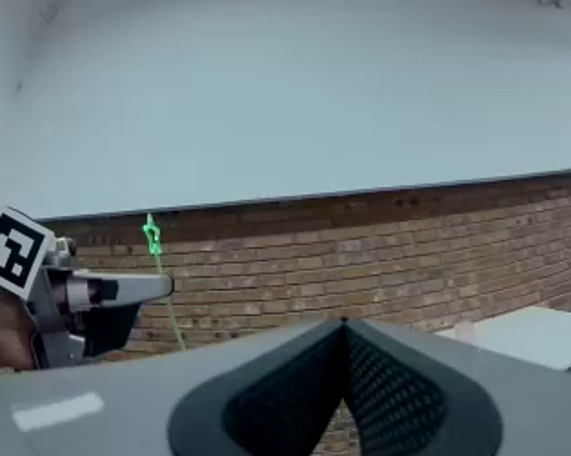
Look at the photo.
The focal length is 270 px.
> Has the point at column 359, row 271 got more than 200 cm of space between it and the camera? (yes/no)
no
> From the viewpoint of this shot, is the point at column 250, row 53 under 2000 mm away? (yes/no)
yes
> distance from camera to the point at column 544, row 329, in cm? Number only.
75.2
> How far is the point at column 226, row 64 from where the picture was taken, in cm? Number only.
124.3
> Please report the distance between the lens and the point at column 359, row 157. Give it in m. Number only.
1.109
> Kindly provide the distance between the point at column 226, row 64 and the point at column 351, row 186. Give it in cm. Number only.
88.0
